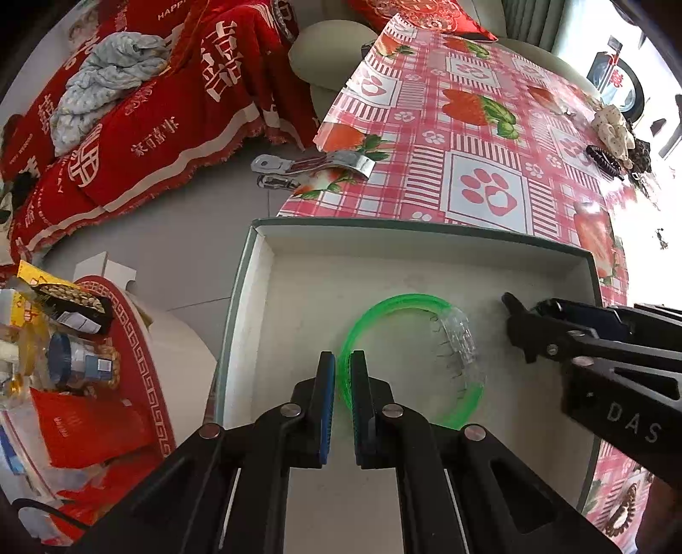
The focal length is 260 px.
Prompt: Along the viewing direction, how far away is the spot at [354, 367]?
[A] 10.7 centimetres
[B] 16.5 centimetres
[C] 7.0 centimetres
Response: [A] 10.7 centimetres

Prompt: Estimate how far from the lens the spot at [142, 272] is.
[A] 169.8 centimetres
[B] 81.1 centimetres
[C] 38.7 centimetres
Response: [B] 81.1 centimetres

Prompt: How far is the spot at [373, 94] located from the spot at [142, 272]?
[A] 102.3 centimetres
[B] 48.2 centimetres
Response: [A] 102.3 centimetres

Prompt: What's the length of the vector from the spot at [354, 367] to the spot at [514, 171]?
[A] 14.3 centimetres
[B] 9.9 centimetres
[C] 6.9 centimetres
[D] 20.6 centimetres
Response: [D] 20.6 centimetres

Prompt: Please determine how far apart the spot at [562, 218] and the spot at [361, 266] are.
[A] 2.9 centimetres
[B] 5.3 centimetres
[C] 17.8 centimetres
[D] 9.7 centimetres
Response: [C] 17.8 centimetres

